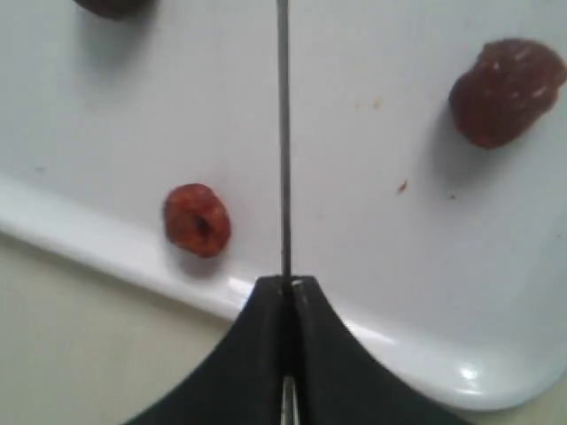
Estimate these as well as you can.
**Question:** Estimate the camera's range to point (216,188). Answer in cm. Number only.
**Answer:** 15

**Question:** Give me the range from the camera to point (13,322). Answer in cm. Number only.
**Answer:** 18

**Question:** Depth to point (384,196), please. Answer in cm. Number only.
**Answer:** 14

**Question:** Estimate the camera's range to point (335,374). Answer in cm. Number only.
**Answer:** 7

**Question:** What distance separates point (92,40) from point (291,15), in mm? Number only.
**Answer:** 66

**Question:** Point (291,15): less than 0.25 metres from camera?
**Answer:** Yep

